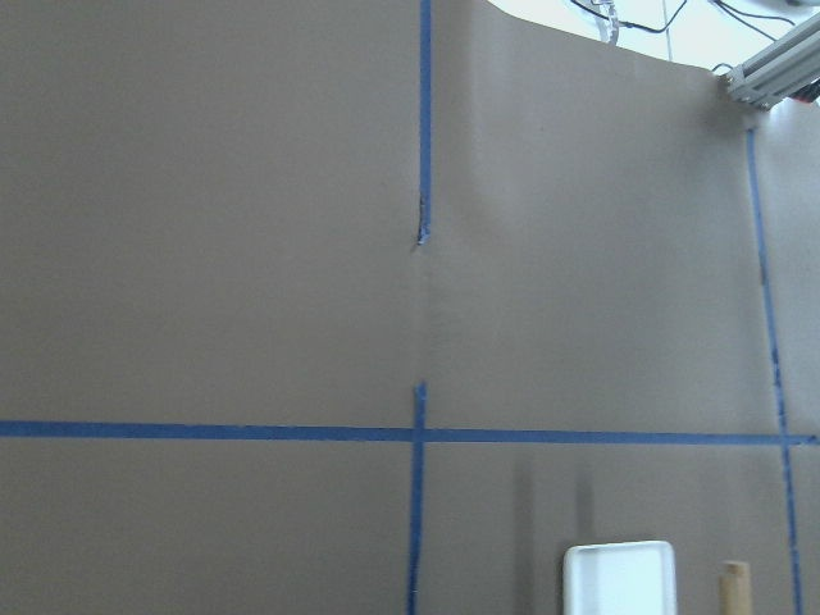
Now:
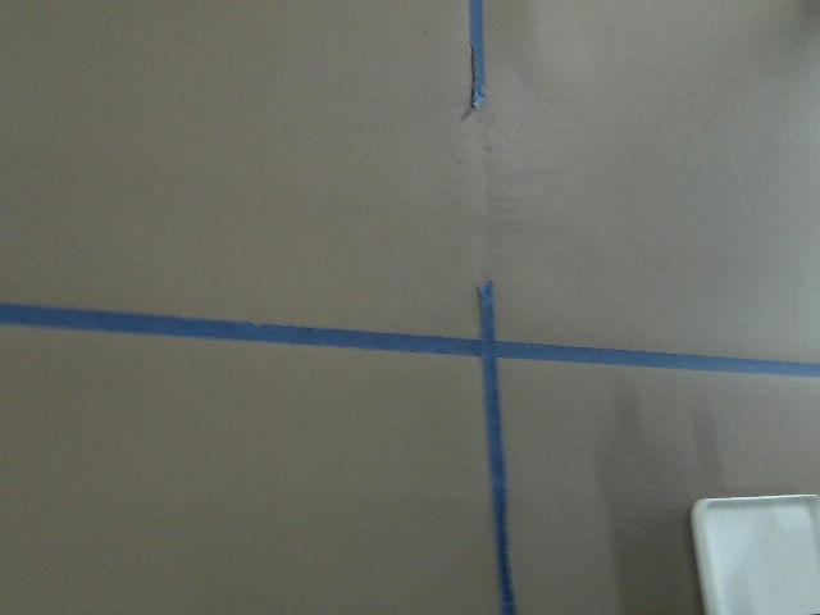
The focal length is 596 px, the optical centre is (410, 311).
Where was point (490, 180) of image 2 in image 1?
[428, 299]
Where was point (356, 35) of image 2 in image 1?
[329, 185]
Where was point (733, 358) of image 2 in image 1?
[612, 435]
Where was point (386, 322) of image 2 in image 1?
[342, 417]
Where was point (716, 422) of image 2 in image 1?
[594, 486]
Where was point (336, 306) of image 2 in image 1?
[305, 406]
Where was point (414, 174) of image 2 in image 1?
[369, 299]
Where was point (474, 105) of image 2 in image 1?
[420, 240]
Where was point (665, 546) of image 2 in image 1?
[545, 582]
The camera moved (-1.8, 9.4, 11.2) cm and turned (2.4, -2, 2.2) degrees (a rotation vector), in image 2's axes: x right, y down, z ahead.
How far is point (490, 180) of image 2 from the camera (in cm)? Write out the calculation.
Match in image 1: (428, 299)
Lens distortion: small
Without the rotation = (428, 299) rotated by (-2.4, 2, -2.2) degrees = (449, 323)
Parallax in y = 323 − 180 = 143 px
Pixels from centre = 323 − 311 = 12 px
Depth = (focal length × move down − pixels from centre × move ahead) ÷ parallax = (596 × 9.4 − 12 × 11.2) ÷ 143 = (5602.4 − 134.4) ÷ 143 = 5468 ÷ 143 = 38.2 cm
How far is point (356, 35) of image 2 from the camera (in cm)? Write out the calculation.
Match in image 1: (329, 185)
Lens distortion: small
Without the rotation = (329, 185) rotated by (-2.4, 2, -2.2) degrees = (346, 214)
Parallax in y = 214 − 35 = 179 px
Pixels from centre = 214 − 311 = -97 px
Depth = (focal length × move down − pixels from centre × move ahead) ÷ parallax = (596 × 9.4 − (-97) × 11.2) ÷ 179 = (5602.4 − (-1086.4)) ÷ 179 = 6688.8 ÷ 179 = 37.4 cm
